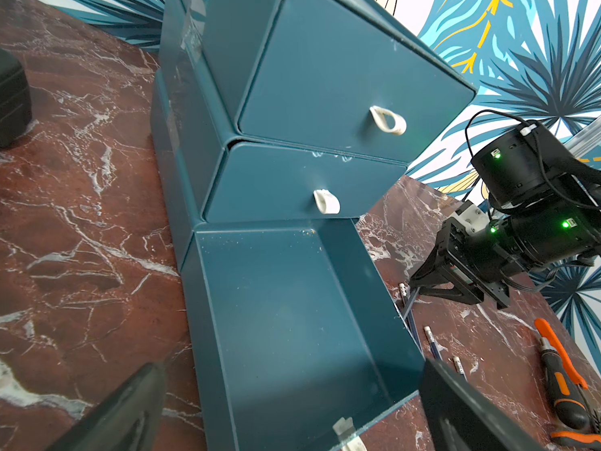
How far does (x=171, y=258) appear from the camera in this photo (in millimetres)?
251

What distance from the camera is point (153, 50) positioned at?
0.45 meters

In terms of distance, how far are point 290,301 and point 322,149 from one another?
0.16 m

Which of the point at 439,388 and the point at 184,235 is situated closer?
the point at 439,388

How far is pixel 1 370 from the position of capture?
6.25 inches

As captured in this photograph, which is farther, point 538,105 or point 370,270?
point 538,105

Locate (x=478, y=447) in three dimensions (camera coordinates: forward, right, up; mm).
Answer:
(71, 45, -52)

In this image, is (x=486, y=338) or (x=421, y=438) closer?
(x=421, y=438)

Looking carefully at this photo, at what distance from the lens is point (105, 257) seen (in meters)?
0.22

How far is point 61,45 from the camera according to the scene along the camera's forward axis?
1.126ft

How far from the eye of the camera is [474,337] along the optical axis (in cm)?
42.3

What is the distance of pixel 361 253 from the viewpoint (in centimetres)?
30.5

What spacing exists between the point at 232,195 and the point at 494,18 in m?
0.60

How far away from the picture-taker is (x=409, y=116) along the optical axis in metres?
0.20

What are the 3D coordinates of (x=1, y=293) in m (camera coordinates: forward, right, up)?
(0.178, -0.202, -0.043)

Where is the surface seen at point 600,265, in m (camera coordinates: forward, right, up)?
(0.623, 0.666, -0.082)

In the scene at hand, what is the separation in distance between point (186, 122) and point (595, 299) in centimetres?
87.6

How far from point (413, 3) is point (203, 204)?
1.684 feet

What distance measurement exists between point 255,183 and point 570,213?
283 millimetres

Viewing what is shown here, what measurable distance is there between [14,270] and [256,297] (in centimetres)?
18.3

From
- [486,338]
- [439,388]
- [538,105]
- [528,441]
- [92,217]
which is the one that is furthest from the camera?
[538,105]

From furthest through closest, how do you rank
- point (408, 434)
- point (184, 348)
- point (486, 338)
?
point (486, 338), point (408, 434), point (184, 348)

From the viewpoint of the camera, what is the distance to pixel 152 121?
0.994 ft
